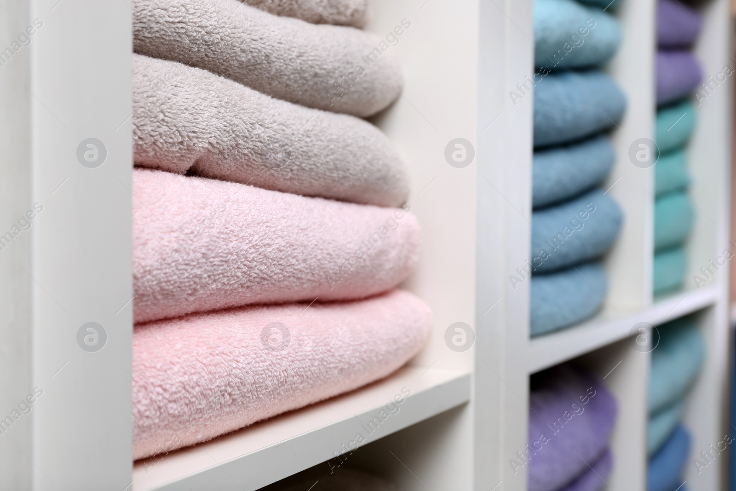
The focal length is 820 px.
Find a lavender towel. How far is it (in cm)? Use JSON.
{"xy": [675, 75], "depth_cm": 128.7}
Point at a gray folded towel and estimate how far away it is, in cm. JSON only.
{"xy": [257, 138], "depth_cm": 71.4}
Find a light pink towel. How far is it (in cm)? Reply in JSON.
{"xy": [263, 364], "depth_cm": 68.1}
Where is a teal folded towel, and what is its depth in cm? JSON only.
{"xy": [674, 362], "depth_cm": 133.3}
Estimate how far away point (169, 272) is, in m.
0.631
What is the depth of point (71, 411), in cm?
55.8
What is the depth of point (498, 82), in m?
0.860
